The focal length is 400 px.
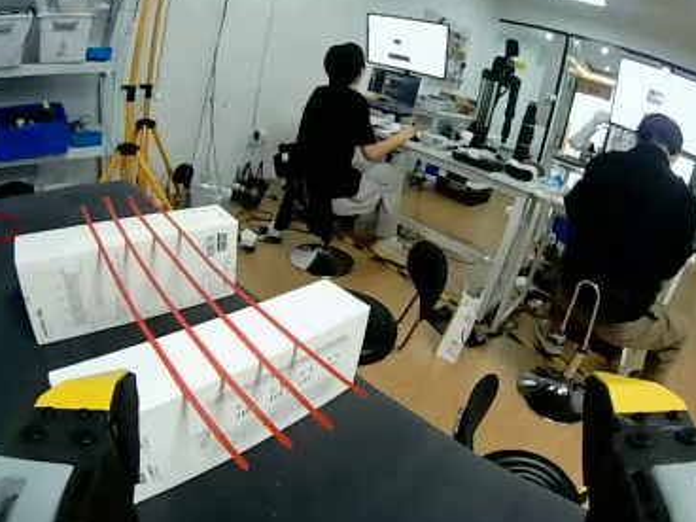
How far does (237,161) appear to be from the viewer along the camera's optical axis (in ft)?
9.716

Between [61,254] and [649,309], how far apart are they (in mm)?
1539

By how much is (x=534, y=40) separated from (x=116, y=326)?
245.58 inches

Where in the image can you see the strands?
[182,313]

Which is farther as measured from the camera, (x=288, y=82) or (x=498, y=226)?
(x=498, y=226)

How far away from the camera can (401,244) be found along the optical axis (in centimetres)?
255.3

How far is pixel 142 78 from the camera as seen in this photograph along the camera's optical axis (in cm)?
208.4

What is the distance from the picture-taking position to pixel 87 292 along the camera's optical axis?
37.2 centimetres

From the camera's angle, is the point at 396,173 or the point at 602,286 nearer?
the point at 602,286

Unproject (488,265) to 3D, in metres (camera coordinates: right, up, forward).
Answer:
(0.965, -0.048, 2.628)

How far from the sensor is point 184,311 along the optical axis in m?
0.473

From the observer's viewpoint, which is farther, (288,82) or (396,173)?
(288,82)

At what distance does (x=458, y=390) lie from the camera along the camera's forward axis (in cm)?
152.4

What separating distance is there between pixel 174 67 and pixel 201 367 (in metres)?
2.566

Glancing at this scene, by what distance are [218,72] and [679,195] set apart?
274.8cm

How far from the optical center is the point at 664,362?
4.115 ft

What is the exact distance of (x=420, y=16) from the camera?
3.741m

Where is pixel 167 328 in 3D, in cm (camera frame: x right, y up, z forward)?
(-21.5, -8.5, 44.0)
